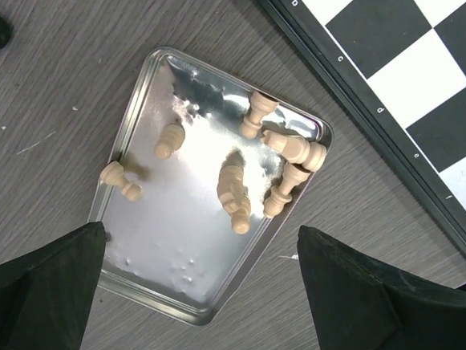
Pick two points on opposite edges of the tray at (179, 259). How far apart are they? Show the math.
True size ≈ 12.8 cm
Edges: (109, 156), (279, 228)
Size in the image = sqrt((279 - 109)^2 + (228 - 156)^2) = 185 px
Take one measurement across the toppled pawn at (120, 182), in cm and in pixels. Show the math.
True size ≈ 2.9 cm
Edges: (105, 167), (137, 199)
Size in the image = sqrt((137 - 105)^2 + (199 - 167)^2) = 45 px
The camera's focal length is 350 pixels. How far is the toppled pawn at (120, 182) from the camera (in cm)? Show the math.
Distance from the camera = focal length * true size / size in the image = 350 * 2.9 / 45 = 22.6 cm
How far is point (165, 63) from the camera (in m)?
0.203
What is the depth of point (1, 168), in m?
0.252
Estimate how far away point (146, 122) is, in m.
0.222
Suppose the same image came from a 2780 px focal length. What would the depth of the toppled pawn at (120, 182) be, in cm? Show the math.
Distance from the camera = focal length * true size / size in the image = 2780 * 2.9 / 45 = 179.2 cm
